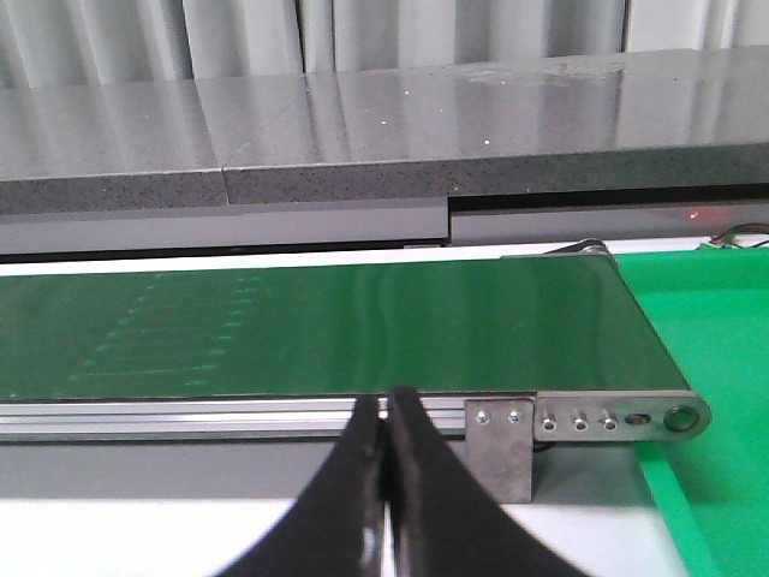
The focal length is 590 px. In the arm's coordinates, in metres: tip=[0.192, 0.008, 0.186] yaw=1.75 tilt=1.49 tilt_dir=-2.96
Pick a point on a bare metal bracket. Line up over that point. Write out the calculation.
Bare metal bracket: pixel (498, 423)
Going straight down, the gripper lands: below the picture
Error right in the picture ≈ 0.049 m
Error up in the picture ≈ 0.147 m
Picture right, in the arm's axes = (cos(yaw), sin(yaw)) = (cos(1.75), sin(1.75)) = (-0.178, 0.984)
Picture up, in the arm's axes = (-sin(yaw), cos(yaw)) = (-0.984, -0.178)
Move = error right · picture right + error up · picture up = 0.049 · (-0.178, 0.984) + 0.147 · (-0.984, -0.178) = (-0.153, 0.022) m
New position = tip + move = (0.192, 0.008) + (-0.153, 0.022) = (0.039, 0.030) m
Distance to move = √((-0.153)² + 0.022²) = 0.155 m
Lined up to begin with (within 0.02 m)? 0.155 ≥ 0.02, so no
